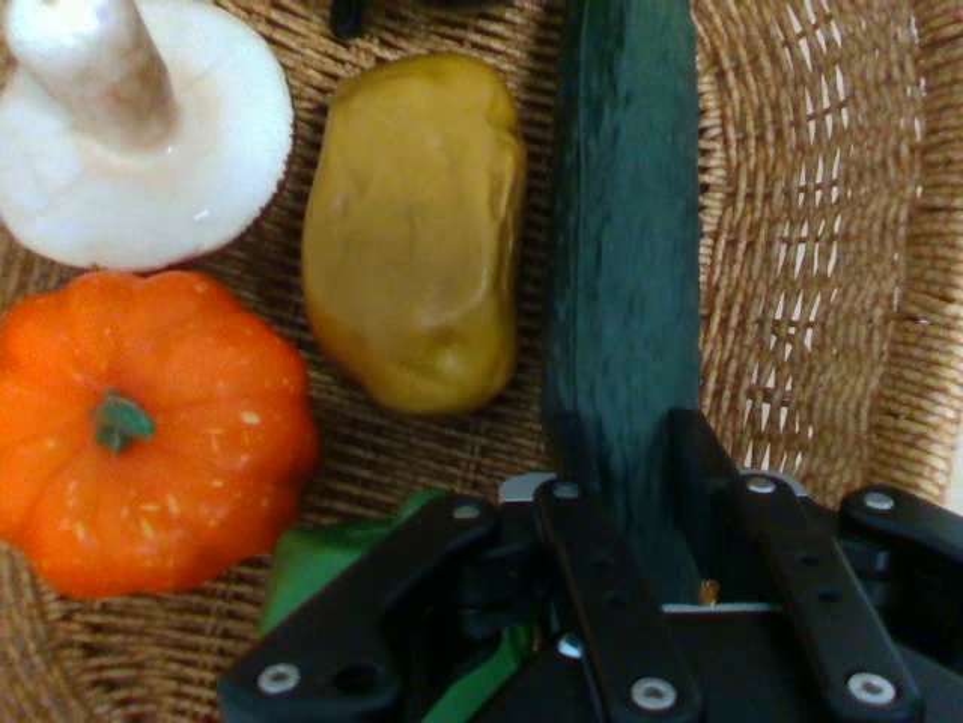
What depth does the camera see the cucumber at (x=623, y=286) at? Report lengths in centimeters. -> approx. 21.0 centimeters
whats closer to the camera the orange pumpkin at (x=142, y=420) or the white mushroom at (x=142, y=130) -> the orange pumpkin
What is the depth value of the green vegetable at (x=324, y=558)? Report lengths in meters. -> approx. 0.195 meters
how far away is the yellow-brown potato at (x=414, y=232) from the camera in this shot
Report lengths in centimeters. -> approx. 21.7 centimeters
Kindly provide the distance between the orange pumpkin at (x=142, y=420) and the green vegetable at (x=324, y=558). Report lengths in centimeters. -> approx. 4.7 centimeters
